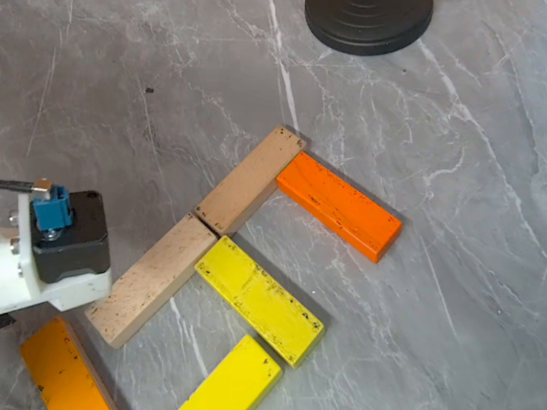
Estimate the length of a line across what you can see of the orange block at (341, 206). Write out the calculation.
True span ~ 9.0 cm
Edges: (287, 165), (390, 244)
Span in pixels = sqrt((390 - 287)**2 + (244 - 165)**2) = 130 px
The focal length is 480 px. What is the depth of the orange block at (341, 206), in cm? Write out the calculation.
Distance = focal length * true span / span in pixels = 480 * 9.0 / 130 = 33.2 cm
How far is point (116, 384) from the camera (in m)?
0.299
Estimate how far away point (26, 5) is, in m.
0.498
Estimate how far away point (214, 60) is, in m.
0.432
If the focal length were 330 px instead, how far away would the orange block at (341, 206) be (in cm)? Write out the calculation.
Distance = focal length * true span / span in pixels = 330 * 9.0 / 130 = 22.8 cm
